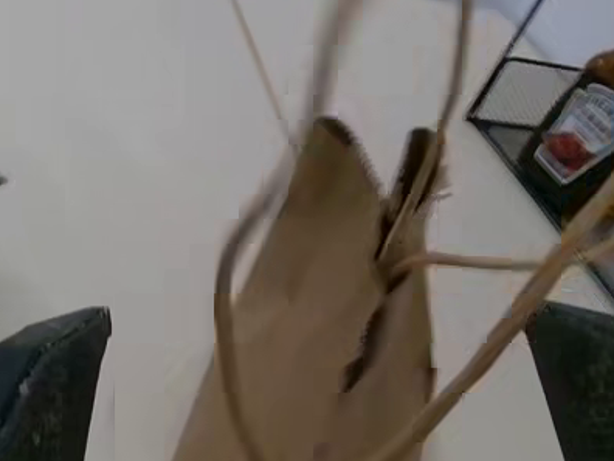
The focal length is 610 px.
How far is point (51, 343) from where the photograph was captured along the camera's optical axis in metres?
0.077

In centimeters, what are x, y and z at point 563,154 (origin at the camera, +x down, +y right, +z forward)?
(-5.8, 19.7, 48.9)

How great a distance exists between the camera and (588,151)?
1.563 ft

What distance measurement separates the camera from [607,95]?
467 millimetres

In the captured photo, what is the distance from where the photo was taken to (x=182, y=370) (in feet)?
0.919

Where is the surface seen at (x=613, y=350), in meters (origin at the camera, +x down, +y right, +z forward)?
(0.016, 0.039, 0.081)

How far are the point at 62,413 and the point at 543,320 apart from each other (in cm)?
7.5

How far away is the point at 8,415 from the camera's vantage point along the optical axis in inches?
2.46

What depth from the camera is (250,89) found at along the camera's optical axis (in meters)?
0.482

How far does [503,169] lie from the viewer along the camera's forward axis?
52.8 cm

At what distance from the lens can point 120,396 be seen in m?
0.259

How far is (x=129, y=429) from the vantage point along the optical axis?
0.821 ft

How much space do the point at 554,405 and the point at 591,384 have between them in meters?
0.012

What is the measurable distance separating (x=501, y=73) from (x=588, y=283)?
0.200 m

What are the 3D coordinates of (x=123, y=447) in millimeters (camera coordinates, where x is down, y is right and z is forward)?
(90, -76, 244)

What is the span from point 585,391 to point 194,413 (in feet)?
0.679
